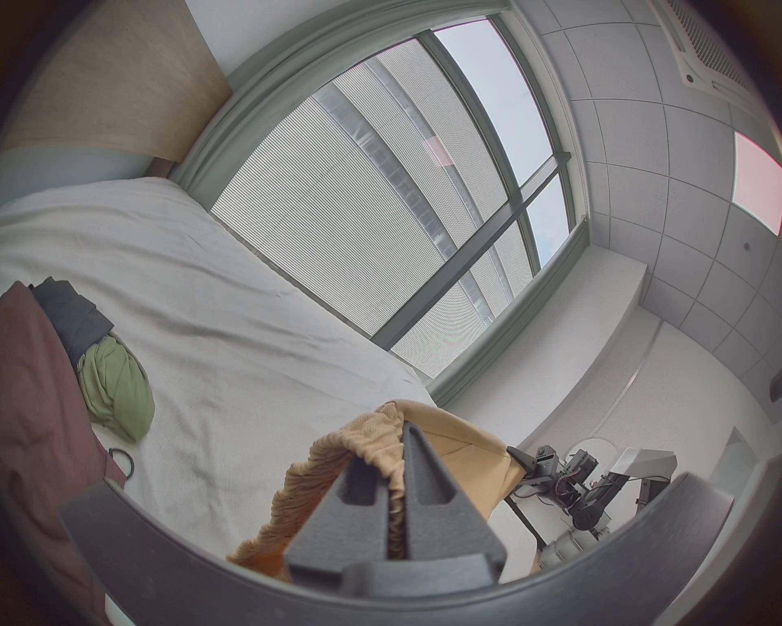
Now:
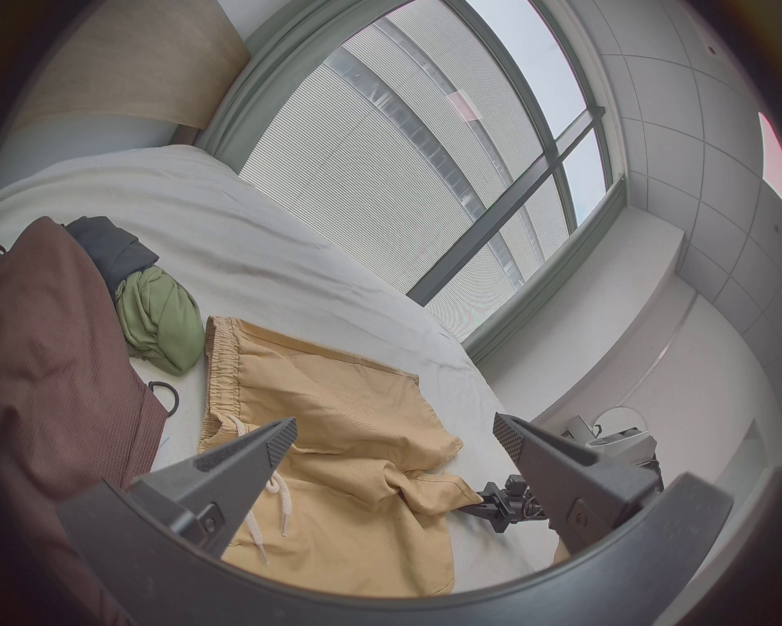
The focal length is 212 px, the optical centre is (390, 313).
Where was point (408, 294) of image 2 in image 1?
[375, 336]
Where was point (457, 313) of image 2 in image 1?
[427, 351]
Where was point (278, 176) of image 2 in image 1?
[250, 213]
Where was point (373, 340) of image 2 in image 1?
[326, 396]
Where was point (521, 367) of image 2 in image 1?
[493, 403]
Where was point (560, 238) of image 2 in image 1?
[526, 277]
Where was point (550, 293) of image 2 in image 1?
[520, 330]
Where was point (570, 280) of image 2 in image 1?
[540, 316]
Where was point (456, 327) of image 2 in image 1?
[426, 364]
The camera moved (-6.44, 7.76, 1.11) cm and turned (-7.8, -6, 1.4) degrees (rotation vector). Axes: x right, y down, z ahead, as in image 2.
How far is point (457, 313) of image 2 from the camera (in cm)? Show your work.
In image 1: (427, 351)
Lens distortion: small
Without the rotation = (427, 351) rotated by (7.8, 6, -1.4) degrees = (450, 321)
Shift in y = 321 - 313 = 8 px, too small to triangulate
Depth by eye ≈ 174.1 cm
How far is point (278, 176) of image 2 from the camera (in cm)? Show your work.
In image 1: (250, 213)
Lens distortion: too large to triangulate
Depth by eye ≈ 87.8 cm
